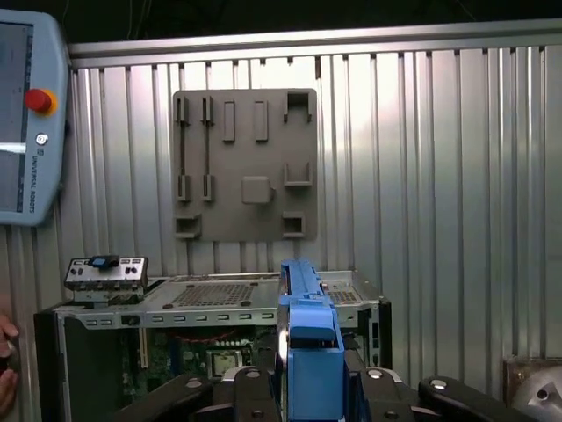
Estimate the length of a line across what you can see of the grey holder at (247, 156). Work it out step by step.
True span ≈ 21.6 cm
Opposite edges: (244, 90), (245, 240)
Span in the image = √((245 − 244)² + (240 − 90)²) = 150 px
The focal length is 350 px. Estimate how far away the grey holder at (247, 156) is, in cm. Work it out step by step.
Distance = focal length × true span / span in the image = 350 × 21.6 / 150 = 50.4 cm
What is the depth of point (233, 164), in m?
0.501
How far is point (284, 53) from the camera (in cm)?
50.1
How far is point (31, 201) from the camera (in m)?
0.483
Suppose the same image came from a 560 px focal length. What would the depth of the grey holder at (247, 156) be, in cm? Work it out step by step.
Distance = focal length × true span / span in the image = 560 × 21.6 / 150 = 80.6 cm
